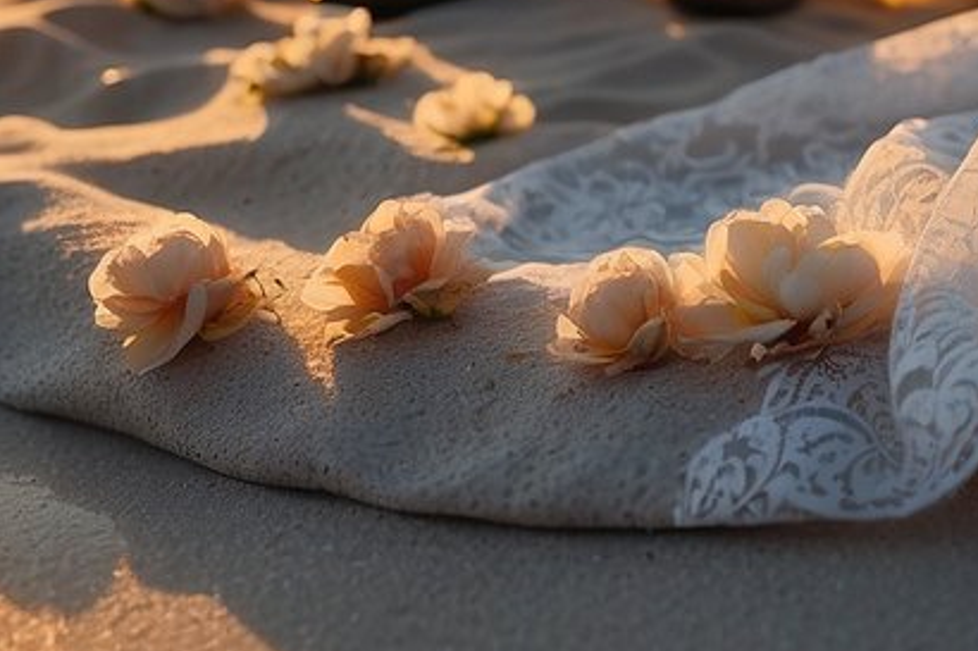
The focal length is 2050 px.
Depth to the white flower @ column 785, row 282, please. Approx. 114 cm
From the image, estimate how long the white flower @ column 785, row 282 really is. Approx. 13 cm
